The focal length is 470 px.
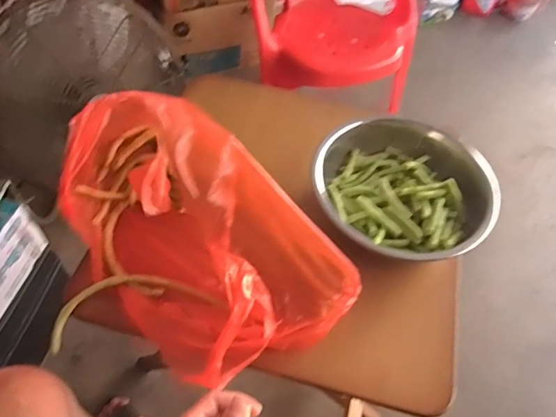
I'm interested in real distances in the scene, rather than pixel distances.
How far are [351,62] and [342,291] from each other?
0.885m

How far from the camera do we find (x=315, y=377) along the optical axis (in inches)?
21.55

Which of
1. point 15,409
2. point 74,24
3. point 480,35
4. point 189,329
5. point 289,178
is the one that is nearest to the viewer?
point 15,409

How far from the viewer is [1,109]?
3.221 ft

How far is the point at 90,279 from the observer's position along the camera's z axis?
1.869 ft

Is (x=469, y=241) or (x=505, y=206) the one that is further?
(x=505, y=206)

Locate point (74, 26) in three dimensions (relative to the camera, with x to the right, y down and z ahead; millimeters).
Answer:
(-443, -396, 1014)

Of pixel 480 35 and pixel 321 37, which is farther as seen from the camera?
pixel 480 35

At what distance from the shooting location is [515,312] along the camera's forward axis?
111.4 centimetres

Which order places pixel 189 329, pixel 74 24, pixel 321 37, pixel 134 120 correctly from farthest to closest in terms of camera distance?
pixel 321 37 → pixel 74 24 → pixel 134 120 → pixel 189 329

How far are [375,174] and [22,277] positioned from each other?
0.654 meters

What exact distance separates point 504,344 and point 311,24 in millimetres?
987

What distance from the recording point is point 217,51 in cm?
153.0

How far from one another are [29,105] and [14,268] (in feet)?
1.252

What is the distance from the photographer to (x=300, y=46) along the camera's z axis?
3.982ft

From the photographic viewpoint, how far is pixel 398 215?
0.629 m

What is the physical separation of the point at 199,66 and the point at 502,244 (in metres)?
1.058

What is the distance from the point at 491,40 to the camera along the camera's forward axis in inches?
76.60

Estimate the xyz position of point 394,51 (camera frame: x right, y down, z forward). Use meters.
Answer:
(0.315, -0.427, 1.265)

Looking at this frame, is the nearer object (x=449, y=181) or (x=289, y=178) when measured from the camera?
(x=449, y=181)

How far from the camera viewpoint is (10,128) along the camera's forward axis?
3.269ft

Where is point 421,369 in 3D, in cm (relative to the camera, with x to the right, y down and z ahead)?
(17.0, 19.0, 55.2)

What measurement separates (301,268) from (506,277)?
0.870m
